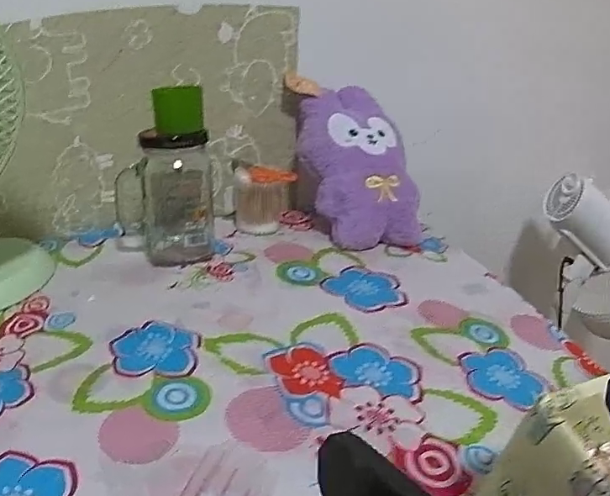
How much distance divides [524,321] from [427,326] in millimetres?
117

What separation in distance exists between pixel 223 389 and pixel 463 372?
0.192 metres

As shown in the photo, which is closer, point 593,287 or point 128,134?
point 128,134

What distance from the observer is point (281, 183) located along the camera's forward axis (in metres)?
0.617

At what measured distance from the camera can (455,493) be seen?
0.281 meters

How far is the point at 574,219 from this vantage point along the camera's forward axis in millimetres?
726

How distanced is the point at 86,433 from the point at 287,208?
469 millimetres

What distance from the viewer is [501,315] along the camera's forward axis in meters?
0.491

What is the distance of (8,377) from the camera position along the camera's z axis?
0.343 m

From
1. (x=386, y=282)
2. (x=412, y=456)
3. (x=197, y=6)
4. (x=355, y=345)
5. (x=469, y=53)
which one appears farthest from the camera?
(x=469, y=53)

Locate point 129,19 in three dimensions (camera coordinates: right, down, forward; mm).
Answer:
(-189, -283, 553)

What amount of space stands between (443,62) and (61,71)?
1.709 feet

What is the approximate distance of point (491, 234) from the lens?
2.901 ft

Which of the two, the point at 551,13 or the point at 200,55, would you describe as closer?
the point at 200,55

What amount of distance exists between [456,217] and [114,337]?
0.610 m

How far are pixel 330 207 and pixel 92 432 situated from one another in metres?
0.388

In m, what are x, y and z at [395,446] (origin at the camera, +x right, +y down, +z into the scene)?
(0.062, 0.124, 0.314)

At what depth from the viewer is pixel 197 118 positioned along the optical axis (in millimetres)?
503

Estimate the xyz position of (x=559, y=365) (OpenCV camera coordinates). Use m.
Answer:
(0.234, 0.090, 0.421)

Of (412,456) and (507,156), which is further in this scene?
(507,156)

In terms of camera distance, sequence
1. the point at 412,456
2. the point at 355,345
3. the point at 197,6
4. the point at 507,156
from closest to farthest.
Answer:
1. the point at 412,456
2. the point at 355,345
3. the point at 197,6
4. the point at 507,156

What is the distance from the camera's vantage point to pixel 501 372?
402 mm

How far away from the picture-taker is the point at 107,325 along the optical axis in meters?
0.423
